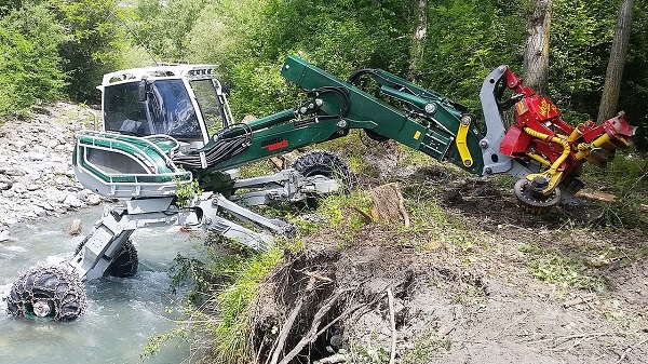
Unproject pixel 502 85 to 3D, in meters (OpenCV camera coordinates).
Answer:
(1.88, -1.01, 6.18)

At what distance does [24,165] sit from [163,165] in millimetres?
8800

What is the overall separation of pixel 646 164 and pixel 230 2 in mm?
17917

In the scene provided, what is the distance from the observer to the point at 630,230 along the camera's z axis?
18.5ft

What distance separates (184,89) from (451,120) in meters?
3.24

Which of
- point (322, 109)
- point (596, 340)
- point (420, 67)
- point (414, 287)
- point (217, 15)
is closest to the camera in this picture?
point (596, 340)

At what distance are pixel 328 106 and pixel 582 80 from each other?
250 inches

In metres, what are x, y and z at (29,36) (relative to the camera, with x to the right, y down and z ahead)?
(-9.89, -4.90, 19.78)

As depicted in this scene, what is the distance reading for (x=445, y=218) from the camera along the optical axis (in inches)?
229

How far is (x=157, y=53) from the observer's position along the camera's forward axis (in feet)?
89.7

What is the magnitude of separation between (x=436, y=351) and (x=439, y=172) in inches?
183

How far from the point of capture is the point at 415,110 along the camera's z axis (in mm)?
6348

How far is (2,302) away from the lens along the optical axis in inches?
290

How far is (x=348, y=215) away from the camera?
5758mm

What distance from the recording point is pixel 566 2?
10.8m

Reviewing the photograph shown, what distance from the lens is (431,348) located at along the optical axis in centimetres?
371

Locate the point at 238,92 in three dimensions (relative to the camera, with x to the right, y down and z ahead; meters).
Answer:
(-2.21, -2.30, 15.12)

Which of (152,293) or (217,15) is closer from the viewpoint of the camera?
(152,293)

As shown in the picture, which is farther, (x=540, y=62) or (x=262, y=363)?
(x=540, y=62)

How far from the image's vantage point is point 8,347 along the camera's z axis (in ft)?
20.6

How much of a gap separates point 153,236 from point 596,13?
9441 mm

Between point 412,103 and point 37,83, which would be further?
point 37,83

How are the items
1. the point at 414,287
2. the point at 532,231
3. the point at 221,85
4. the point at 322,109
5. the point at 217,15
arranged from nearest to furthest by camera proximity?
the point at 414,287, the point at 532,231, the point at 322,109, the point at 221,85, the point at 217,15
